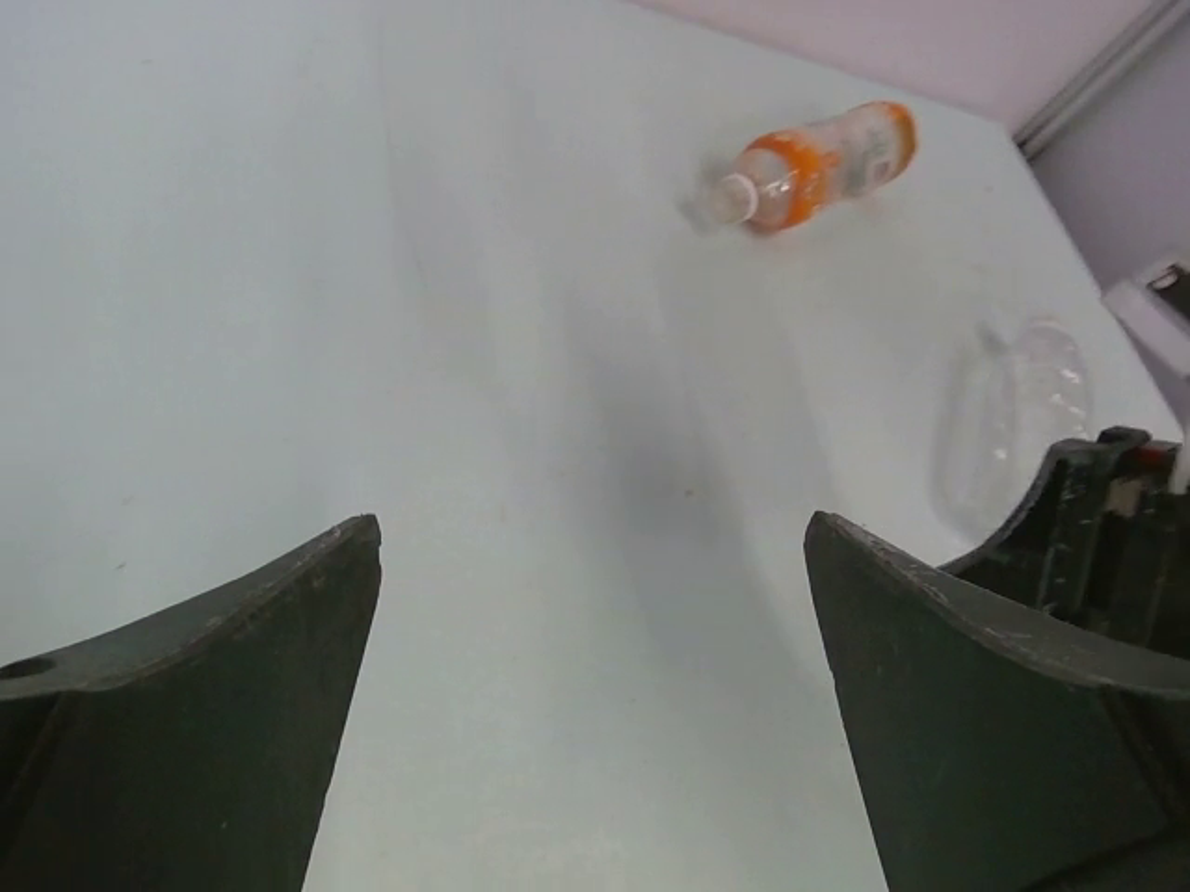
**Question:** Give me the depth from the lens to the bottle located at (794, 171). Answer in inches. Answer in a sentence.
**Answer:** From the lens, the bottle located at (794, 171) is about 18.9 inches away.

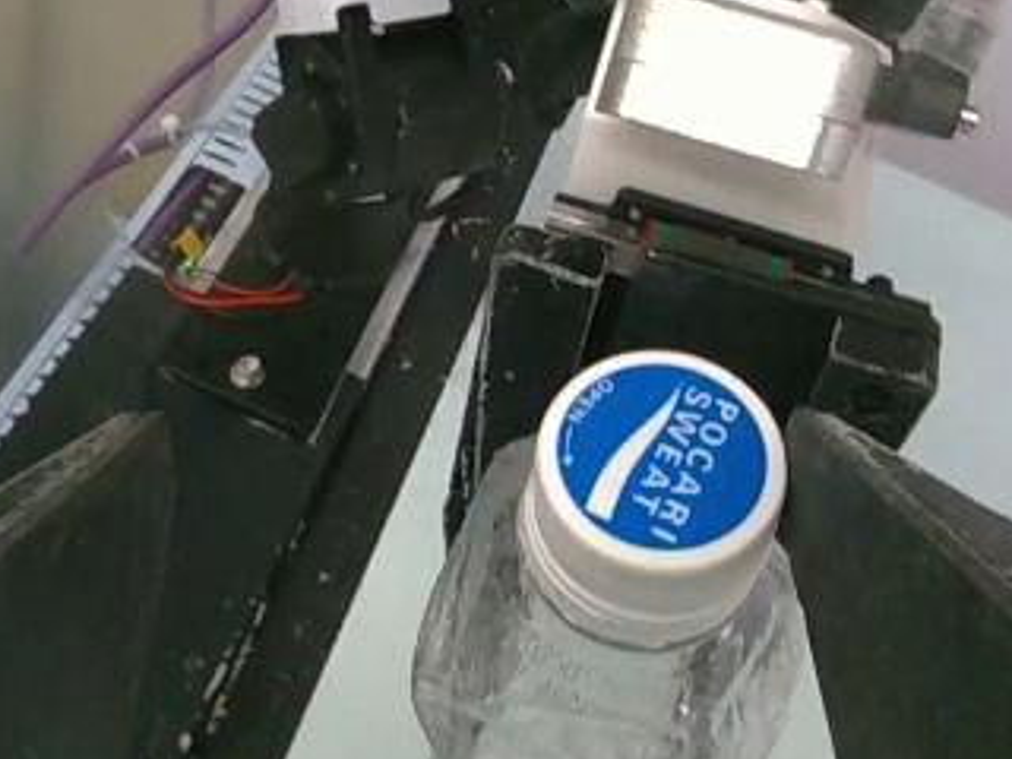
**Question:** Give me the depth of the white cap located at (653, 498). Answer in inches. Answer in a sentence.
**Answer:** From the lens, the white cap located at (653, 498) is about 5.5 inches away.

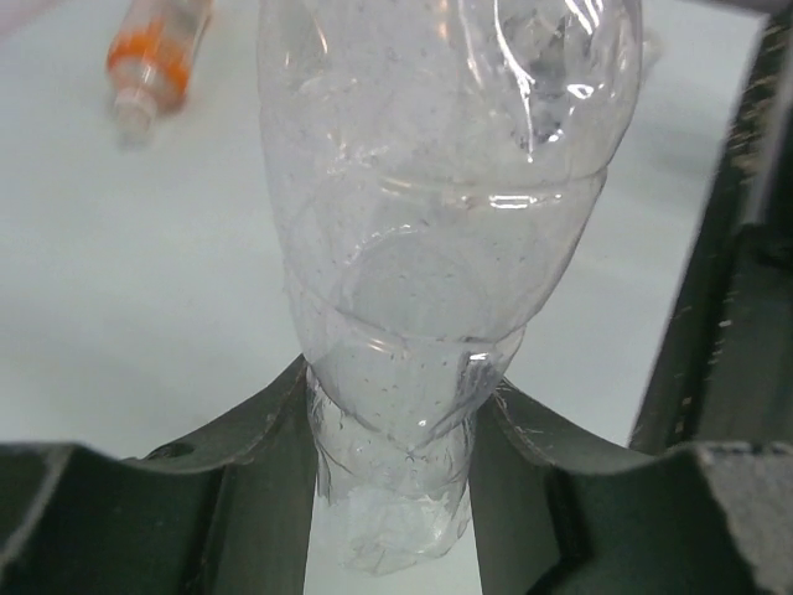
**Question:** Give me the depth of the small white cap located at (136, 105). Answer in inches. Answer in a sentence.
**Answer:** From the lens, the small white cap located at (136, 105) is about 15.8 inches away.

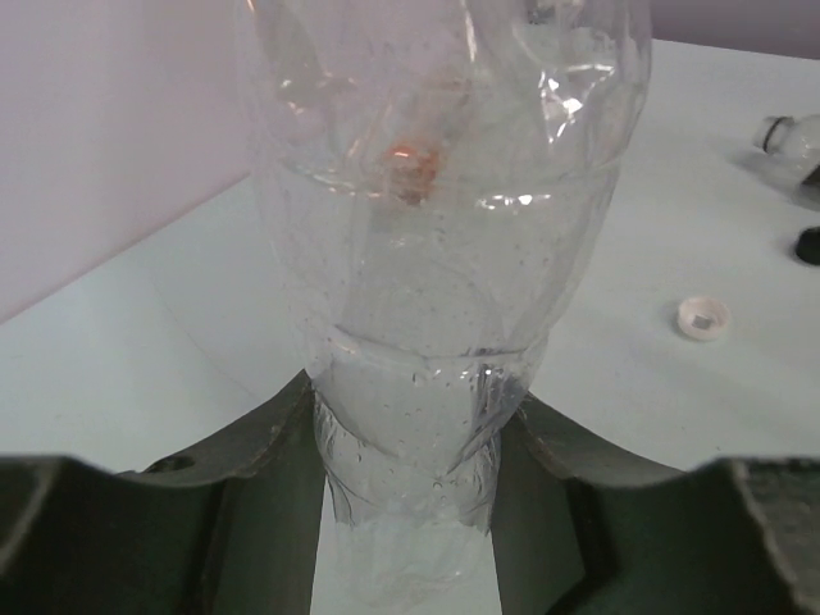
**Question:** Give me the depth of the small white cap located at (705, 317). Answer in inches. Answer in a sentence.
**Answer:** From the lens, the small white cap located at (705, 317) is about 13.5 inches away.

